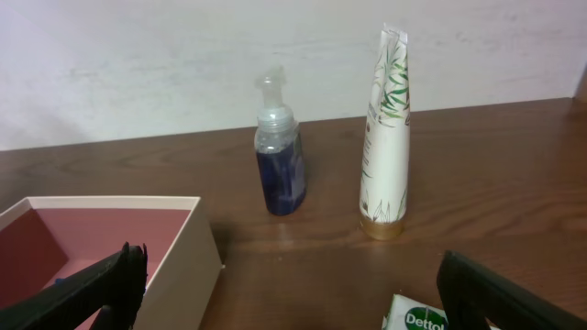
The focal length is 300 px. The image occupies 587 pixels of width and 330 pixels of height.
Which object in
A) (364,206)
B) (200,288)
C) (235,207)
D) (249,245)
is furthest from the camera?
(235,207)

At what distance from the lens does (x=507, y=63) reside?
54.1 centimetres

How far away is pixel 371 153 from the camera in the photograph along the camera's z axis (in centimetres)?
27.8

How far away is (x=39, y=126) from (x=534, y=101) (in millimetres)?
996

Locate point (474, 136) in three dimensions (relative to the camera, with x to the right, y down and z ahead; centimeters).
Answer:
(30.6, -4.6, 49.3)

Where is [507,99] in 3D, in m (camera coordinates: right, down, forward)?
(0.425, -0.126, 0.578)

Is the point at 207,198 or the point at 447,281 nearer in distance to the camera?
the point at 447,281

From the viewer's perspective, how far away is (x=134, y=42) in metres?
0.516

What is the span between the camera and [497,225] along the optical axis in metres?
0.320

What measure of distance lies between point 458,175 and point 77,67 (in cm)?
66.1

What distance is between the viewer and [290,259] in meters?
0.311

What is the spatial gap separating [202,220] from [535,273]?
0.305 meters

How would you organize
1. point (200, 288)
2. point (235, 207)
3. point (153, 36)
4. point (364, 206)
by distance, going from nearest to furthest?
point (200, 288) < point (364, 206) < point (235, 207) < point (153, 36)

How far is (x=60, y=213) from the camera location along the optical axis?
28.8cm

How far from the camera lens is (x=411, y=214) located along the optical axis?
0.351m

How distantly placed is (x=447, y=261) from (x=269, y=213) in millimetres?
299

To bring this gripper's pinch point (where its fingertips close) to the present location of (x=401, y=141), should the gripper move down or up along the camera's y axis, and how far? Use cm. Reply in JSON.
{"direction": "up", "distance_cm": 5.4}

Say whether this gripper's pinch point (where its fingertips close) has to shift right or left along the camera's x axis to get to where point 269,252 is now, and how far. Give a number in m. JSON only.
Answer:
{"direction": "left", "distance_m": 0.023}

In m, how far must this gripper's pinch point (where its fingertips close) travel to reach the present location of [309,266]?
0.219

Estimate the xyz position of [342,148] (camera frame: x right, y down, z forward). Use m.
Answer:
(0.087, -0.026, 0.502)

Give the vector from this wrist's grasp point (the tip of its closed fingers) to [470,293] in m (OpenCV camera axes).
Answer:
(0.048, 0.000, -0.016)

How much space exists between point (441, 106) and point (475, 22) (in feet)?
0.505

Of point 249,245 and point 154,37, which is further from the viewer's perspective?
point 154,37

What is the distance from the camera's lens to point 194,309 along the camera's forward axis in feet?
0.826

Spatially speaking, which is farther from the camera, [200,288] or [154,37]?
[154,37]

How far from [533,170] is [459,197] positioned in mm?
125

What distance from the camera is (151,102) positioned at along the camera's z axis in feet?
1.880
